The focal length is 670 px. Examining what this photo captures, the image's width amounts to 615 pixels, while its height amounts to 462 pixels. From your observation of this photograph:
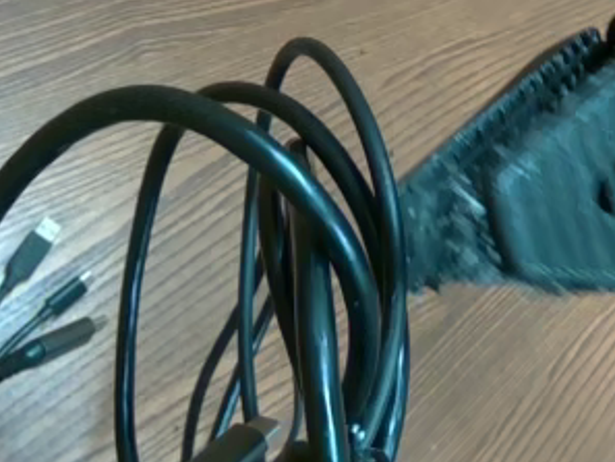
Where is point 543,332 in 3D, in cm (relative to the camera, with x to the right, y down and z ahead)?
(20.3, 8.7, 56.6)

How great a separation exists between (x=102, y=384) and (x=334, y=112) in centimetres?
27.0

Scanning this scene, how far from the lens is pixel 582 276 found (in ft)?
0.311

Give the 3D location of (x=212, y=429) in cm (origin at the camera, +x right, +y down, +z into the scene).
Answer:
(-5.7, 12.0, 40.9)

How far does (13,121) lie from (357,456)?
1.281 ft

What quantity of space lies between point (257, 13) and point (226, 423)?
313 mm

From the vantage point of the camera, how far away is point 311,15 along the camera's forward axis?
0.560 m

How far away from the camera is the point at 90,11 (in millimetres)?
467

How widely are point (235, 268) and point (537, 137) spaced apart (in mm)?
368

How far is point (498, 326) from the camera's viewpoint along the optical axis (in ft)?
1.785

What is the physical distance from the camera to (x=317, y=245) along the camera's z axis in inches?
3.73

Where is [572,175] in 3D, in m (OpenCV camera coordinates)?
(0.038, -0.008, 0.095)

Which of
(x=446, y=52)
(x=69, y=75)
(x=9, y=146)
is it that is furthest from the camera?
(x=446, y=52)

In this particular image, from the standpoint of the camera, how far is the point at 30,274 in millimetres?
393

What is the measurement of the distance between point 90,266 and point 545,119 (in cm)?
35.5

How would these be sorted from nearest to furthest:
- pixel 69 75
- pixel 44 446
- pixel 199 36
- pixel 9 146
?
pixel 44 446, pixel 9 146, pixel 69 75, pixel 199 36

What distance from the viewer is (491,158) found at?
0.097 meters

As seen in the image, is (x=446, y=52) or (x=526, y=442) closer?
(x=526, y=442)

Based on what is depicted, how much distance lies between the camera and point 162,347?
41.3 centimetres

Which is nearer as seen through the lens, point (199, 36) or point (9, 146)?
point (9, 146)

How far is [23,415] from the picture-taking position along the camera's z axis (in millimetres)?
367

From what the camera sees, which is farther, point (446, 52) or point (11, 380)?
point (446, 52)

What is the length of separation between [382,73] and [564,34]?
0.918ft
